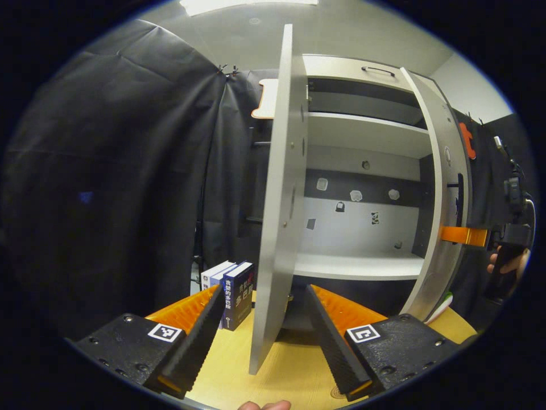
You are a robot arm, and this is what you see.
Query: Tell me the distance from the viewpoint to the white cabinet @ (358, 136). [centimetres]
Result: 50.4 cm
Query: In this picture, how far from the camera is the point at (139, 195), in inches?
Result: 17.8 in
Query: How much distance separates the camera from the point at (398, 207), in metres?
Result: 0.580 m
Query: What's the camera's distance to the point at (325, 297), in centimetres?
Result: 11.6 cm
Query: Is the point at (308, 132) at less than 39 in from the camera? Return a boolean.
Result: True
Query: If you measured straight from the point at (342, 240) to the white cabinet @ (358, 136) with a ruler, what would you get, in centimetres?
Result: 41.5 cm
